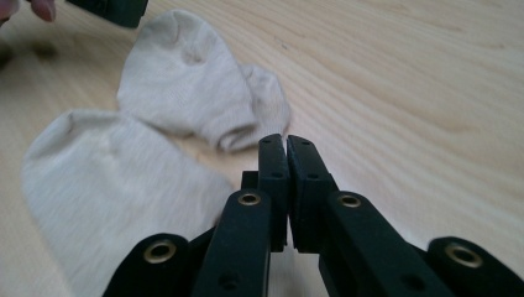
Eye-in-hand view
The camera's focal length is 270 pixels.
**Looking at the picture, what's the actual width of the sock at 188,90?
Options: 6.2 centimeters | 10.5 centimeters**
6.2 centimeters

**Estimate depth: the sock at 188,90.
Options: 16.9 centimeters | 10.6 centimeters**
16.9 centimeters

